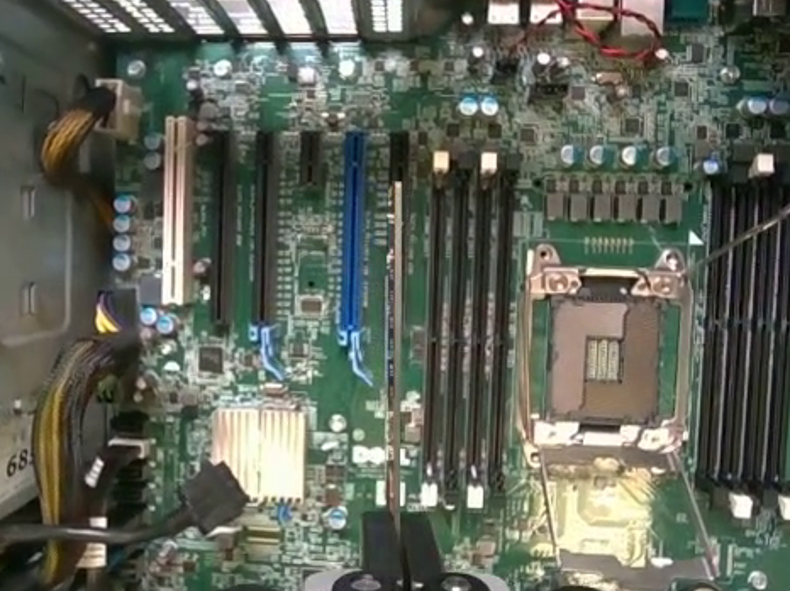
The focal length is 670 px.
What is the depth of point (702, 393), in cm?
30.2
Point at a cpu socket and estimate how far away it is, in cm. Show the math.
Position in the image: (604, 331)
Opposite edges: (599, 452), (609, 266)
Span in the image = √((609 - 599)² + (452 - 266)²) = 186 px
True span ≈ 8.4 cm
Depth = focal length · true span / span in the image = 670 · 8.4 / 186 = 30.3 cm
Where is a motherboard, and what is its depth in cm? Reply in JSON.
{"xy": [438, 275], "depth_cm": 30.8}
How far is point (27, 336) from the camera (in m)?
0.26
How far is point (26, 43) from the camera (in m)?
0.26
